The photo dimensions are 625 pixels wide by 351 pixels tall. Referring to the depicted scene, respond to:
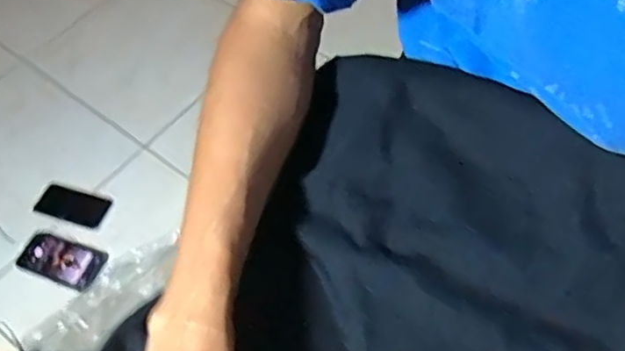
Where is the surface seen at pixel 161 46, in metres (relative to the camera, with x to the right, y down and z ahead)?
(-0.340, -0.291, 1.372)

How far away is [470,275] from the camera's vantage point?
0.42 m

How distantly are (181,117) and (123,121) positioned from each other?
118 millimetres

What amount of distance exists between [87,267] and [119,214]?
4.56 inches

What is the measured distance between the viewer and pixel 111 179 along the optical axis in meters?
1.17

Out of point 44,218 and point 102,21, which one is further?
point 102,21

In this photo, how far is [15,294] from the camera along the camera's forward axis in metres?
1.05

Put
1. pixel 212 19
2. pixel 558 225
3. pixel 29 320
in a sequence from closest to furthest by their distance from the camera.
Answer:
pixel 558 225, pixel 29 320, pixel 212 19

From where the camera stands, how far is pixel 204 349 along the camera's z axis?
34.9 centimetres

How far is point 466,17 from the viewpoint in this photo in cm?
41.7

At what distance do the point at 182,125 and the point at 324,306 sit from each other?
87.1cm

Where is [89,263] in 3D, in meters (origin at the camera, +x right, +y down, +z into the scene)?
(-0.380, 0.150, 1.049)

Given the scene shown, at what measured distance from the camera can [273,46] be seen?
0.44 meters

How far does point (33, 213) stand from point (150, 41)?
474 millimetres

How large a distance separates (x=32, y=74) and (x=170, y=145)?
1.176 ft

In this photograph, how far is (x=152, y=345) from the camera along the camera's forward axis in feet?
1.19

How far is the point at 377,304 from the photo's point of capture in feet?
1.37

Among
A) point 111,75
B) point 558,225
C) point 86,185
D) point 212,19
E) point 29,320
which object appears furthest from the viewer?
point 212,19

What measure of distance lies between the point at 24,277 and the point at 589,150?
973 mm

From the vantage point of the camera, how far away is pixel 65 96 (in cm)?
126.0

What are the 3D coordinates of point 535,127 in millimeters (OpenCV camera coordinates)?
(152, -33, 412)

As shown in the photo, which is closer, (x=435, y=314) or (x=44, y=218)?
(x=435, y=314)

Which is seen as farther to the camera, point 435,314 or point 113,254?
point 113,254
